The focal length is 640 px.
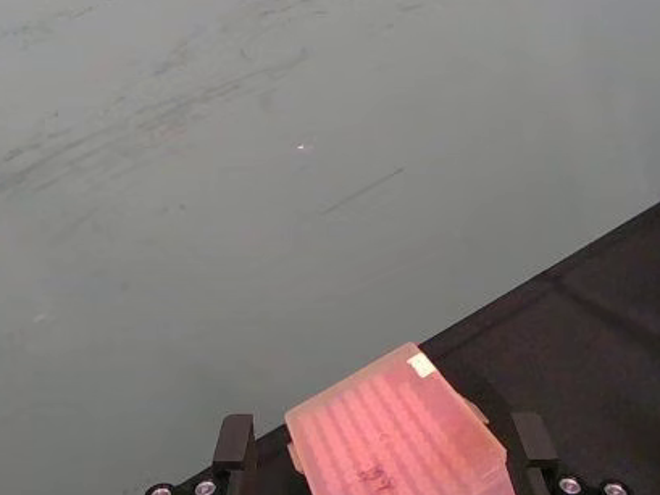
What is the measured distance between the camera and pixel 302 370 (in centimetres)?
84.2

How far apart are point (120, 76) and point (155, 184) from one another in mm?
122

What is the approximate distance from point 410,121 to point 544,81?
0.647ft

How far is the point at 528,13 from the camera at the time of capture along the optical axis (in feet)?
2.55

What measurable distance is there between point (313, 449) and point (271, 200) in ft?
1.55

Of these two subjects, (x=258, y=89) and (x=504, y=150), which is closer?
(x=258, y=89)

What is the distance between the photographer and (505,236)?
87.5cm

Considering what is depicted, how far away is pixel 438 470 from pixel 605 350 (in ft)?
0.49

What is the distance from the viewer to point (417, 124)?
781mm

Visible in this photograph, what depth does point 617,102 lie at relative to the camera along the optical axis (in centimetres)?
86.3

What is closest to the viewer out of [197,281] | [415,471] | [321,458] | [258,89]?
[415,471]

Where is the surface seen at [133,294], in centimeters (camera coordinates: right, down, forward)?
(-22.4, 5.2, 73.8)

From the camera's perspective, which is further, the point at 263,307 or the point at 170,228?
the point at 263,307

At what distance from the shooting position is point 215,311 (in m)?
0.78

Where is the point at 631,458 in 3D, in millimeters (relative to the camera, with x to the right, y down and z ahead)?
(140, 97, 299)

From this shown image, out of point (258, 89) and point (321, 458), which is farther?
point (258, 89)

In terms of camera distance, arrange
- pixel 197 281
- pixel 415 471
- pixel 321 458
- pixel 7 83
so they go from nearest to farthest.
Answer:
1. pixel 415 471
2. pixel 321 458
3. pixel 7 83
4. pixel 197 281

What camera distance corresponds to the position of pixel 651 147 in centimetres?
90.7

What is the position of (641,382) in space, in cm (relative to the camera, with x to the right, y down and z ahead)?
(16.2, 7.0, 33.3)

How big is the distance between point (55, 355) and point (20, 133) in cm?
25.2

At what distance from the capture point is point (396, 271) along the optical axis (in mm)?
839

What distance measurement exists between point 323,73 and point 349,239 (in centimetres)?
20.9

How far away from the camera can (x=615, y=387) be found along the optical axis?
33.8cm
